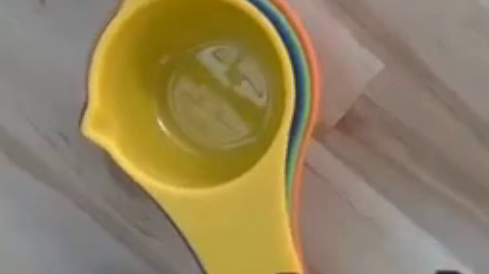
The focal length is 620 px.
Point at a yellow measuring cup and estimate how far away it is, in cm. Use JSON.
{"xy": [190, 104], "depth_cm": 25.1}
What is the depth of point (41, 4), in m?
0.279
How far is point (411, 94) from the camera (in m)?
0.265
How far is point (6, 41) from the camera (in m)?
0.284
